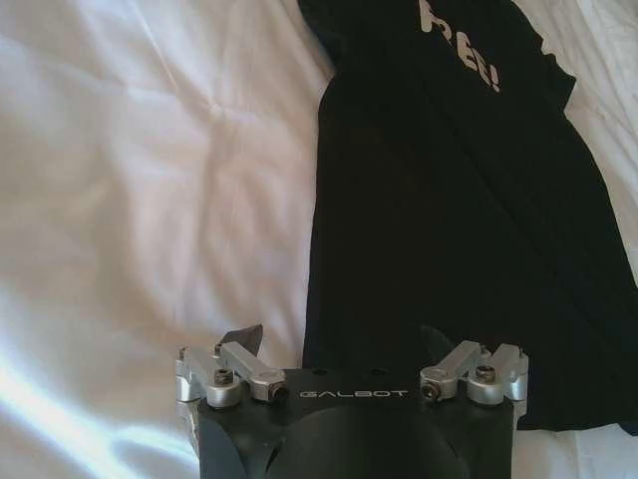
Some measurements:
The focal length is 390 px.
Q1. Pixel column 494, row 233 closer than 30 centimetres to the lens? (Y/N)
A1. N

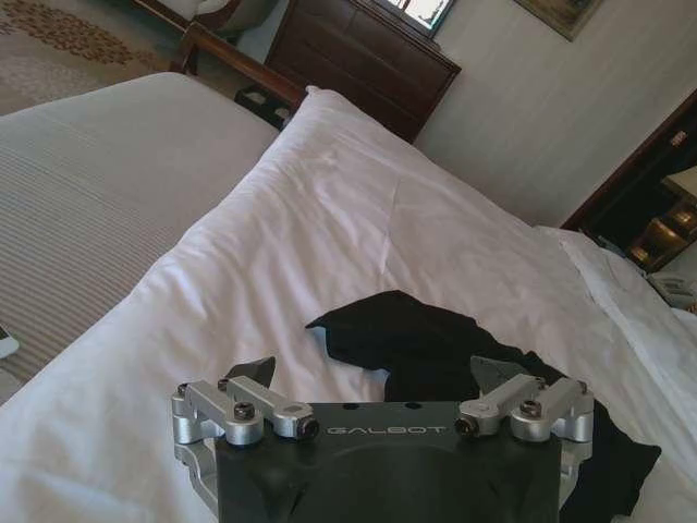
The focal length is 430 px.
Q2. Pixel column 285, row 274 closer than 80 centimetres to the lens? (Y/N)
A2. Y

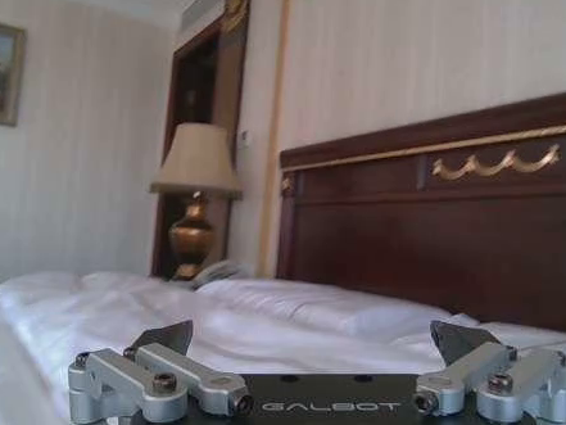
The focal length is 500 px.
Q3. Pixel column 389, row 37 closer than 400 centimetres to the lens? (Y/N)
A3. Y

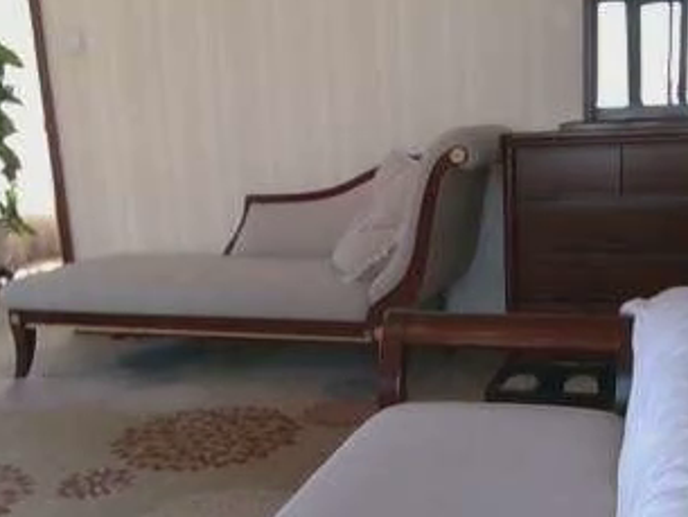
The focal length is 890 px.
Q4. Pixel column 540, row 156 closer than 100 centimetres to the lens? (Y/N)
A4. N

